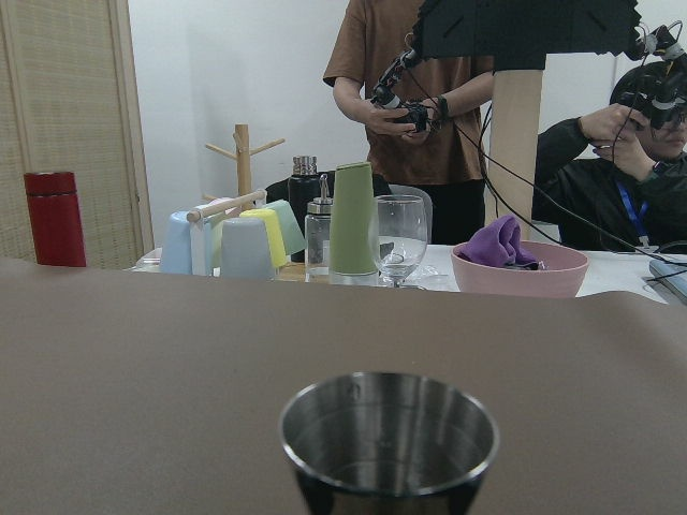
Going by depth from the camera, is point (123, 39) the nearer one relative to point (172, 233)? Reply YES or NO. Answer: NO
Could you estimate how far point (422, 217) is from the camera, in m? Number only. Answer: 0.619
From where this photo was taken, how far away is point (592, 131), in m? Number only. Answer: 1.205
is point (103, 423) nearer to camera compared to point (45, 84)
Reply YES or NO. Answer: YES
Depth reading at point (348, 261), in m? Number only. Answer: 0.685
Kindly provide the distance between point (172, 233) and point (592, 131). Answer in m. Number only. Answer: 1.019
